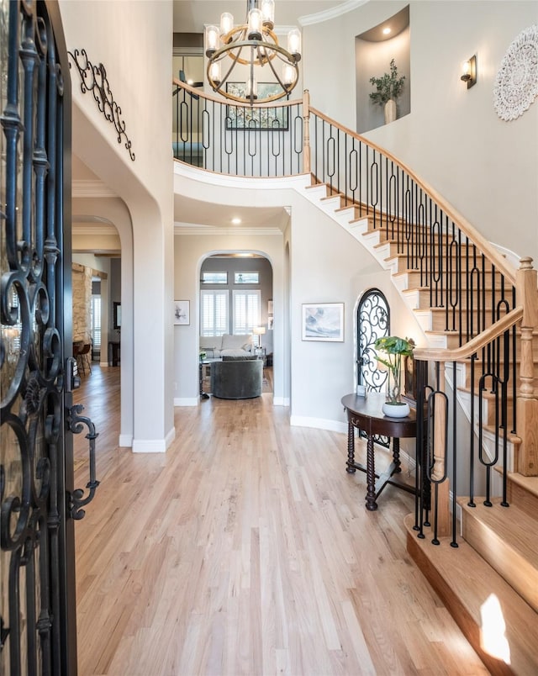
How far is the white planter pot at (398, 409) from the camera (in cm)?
281.1
